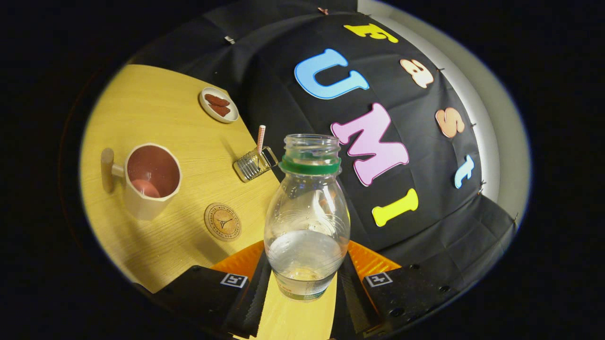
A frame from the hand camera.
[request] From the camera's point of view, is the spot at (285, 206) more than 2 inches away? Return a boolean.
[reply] True
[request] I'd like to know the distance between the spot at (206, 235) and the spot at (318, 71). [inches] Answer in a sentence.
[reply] The distance of the spot at (206, 235) from the spot at (318, 71) is about 33.6 inches.
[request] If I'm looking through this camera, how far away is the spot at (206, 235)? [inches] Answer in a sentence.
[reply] From the lens, the spot at (206, 235) is about 8.9 inches away.
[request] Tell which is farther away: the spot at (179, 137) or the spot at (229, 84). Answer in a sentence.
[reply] Seen from the camera, of the spot at (179, 137) and the spot at (229, 84) the further one is the spot at (229, 84).
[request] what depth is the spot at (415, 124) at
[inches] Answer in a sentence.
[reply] From the viewpoint of this photo, the spot at (415, 124) is 24.3 inches away.
